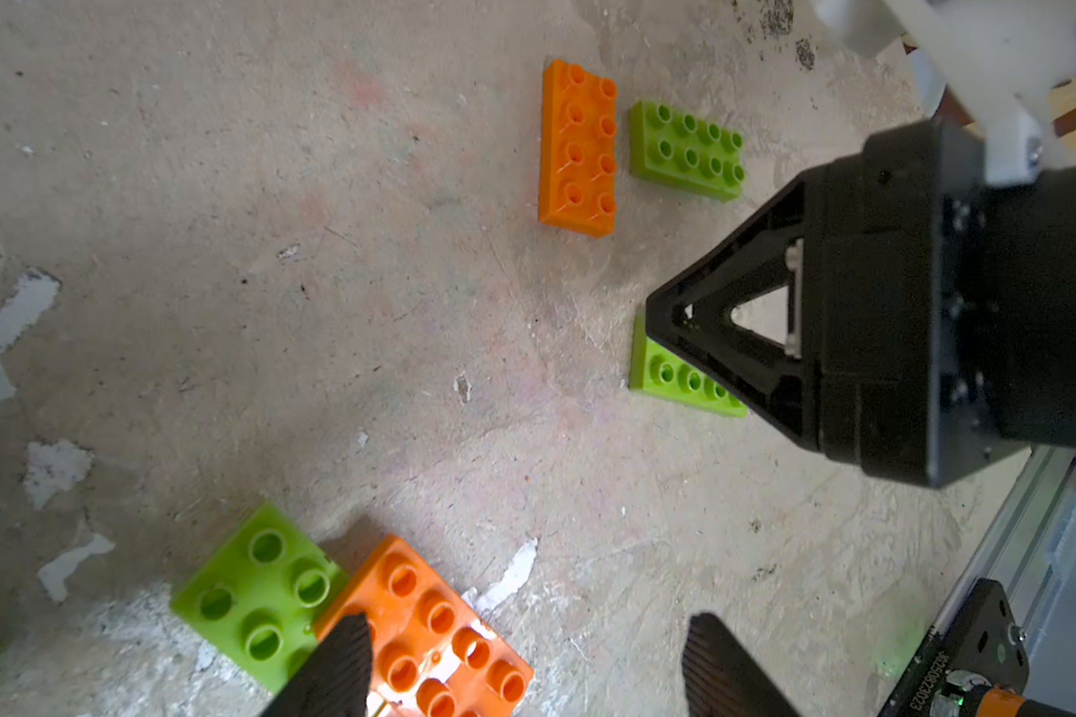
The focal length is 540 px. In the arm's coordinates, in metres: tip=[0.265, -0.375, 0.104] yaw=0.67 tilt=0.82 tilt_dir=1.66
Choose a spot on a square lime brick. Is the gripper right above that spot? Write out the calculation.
Square lime brick: pixel (267, 582)
Going straight down, the gripper lands at: (413, 573)
Gap right in the picture ≈ -0.037 m
Gap up in the picture ≈ 0.000 m
Picture right, in the arm's axes = (cos(yaw), sin(yaw)) = (cos(0.67), sin(0.67)) = (0.784, 0.621)
Picture up, in the arm's axes = (-sin(yaw), cos(yaw)) = (-0.621, 0.784)
Move = gap right × picture right + gap up × picture up = -0.037 × (0.784, 0.621) + 0.000 × (-0.621, 0.784) = (-0.029, -0.023) m
New position = tip + move = (0.265, -0.375) + (-0.029, -0.023) = (0.236, -0.398) m
Distance to move = √((-0.029)² + (-0.023)²) = 0.037 m
Lined up (within 0.02 m)? 0.037 ≥ 0.02, so no
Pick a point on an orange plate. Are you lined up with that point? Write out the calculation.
Orange plate: pixel (575, 95)
Going straight down, the gripper lands at: (413, 573)
Gap right in the picture ≈ 0.064 m
Gap up in the picture ≈ 0.168 m
Picture right, in the arm's axes = (cos(yaw), sin(yaw)) = (cos(0.67), sin(0.67)) = (0.784, 0.621)
Picture up, in the arm's axes = (-sin(yaw), cos(yaw)) = (-0.621, 0.784)
Move = gap right × picture right + gap up × picture up = 0.064 × (0.784, 0.621) + 0.168 × (-0.621, 0.784) = (-0.054, 0.171) m
New position = tip + move = (0.265, -0.375) + (-0.054, 0.171) = (0.211, -0.204) m
Distance to move = √((-0.054)² + 0.171²) = 0.179 m
Lined up (within 0.02 m)? 0.179 ≥ 0.02, so no
